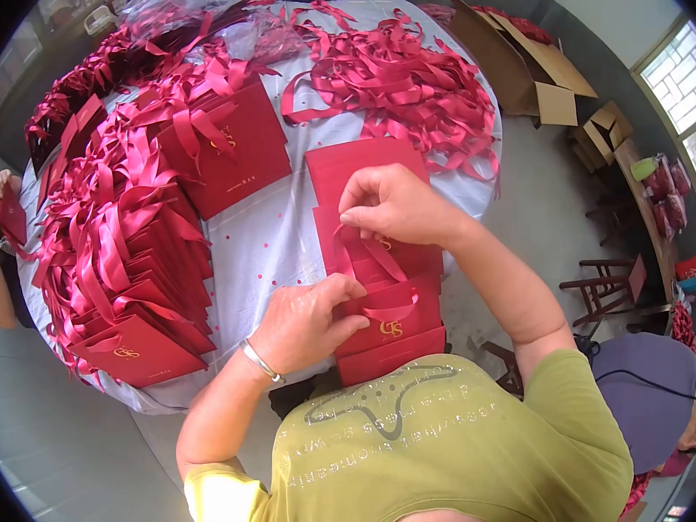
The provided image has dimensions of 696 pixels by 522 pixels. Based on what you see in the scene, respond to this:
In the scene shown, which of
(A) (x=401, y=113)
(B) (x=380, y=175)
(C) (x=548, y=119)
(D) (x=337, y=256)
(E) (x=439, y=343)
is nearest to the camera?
(B) (x=380, y=175)

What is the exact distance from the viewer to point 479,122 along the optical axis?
1.230 feet

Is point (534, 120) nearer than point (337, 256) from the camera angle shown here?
No

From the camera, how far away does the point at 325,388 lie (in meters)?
0.404

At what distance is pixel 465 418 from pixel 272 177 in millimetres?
357

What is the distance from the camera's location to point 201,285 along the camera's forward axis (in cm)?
28.6

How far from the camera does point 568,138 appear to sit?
1.506 metres

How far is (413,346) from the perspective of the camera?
1.012 ft

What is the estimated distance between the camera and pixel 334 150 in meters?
0.350

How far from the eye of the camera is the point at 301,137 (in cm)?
35.6

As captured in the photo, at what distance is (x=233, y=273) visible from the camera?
0.309 m

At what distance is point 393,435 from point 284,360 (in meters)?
0.121

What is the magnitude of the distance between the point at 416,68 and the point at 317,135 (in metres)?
0.211

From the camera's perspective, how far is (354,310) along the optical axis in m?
0.274

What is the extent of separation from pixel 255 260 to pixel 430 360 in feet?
0.783

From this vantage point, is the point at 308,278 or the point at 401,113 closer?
the point at 308,278

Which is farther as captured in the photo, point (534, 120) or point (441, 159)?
point (534, 120)

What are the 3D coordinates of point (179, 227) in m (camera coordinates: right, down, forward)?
(-0.184, -0.037, 0.249)

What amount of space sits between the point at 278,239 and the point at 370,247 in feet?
0.376

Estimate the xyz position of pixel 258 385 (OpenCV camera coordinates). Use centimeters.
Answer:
(-8.3, 11.5, 21.8)

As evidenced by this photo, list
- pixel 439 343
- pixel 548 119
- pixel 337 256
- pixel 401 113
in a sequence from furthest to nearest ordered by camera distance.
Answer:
1. pixel 548 119
2. pixel 401 113
3. pixel 439 343
4. pixel 337 256

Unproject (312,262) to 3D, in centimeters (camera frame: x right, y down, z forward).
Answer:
(-4.4, 0.2, 33.1)

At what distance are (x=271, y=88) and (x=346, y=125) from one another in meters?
0.172
